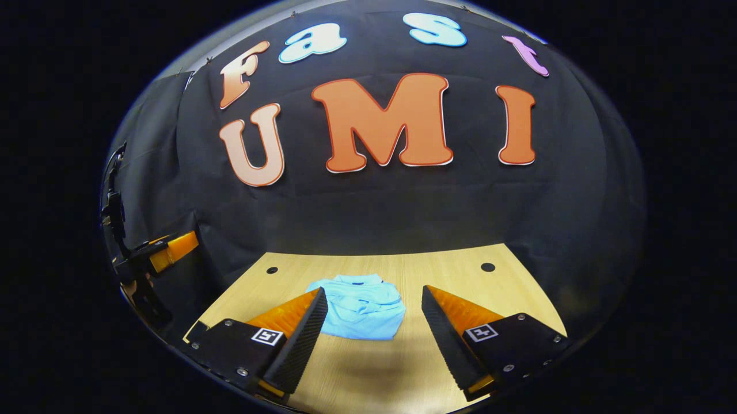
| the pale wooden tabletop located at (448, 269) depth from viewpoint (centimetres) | 58.3 |
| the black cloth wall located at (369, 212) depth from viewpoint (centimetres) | 61.9 |
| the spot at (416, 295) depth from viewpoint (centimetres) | 48.8 |
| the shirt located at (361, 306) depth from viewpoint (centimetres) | 44.9 |
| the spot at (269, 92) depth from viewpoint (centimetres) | 43.0 |
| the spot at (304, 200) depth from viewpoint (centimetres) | 62.0 |
